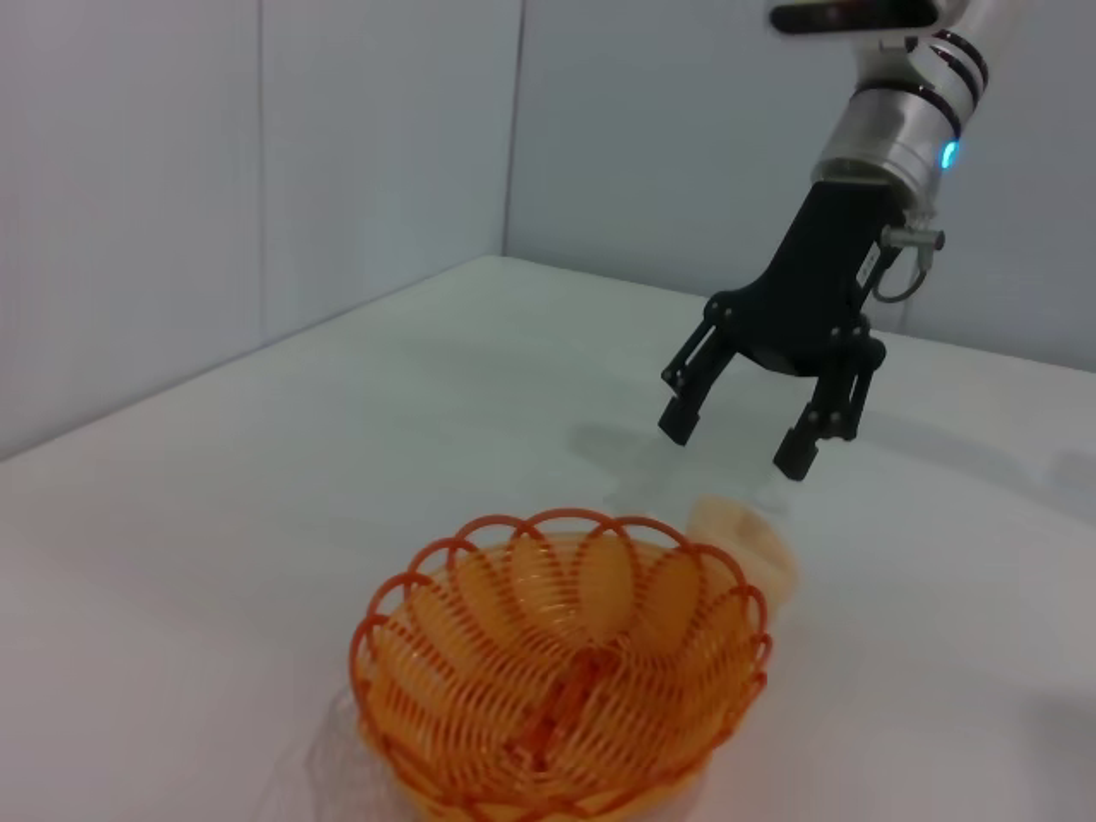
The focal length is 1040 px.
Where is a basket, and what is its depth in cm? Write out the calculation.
Position in the image: (389, 687)
Endpoints: (350, 665), (764, 665)
Size in pixels = 764 - 350 = 414 px
True size: about 13.1 cm
Depth = focal length * true size / size in pixels = 1040 * 13.1 / 414 = 32.9 cm
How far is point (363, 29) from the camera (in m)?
0.681
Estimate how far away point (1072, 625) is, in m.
0.468
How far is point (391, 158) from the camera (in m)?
0.754
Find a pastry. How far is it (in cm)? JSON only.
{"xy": [749, 540], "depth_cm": 44.4}
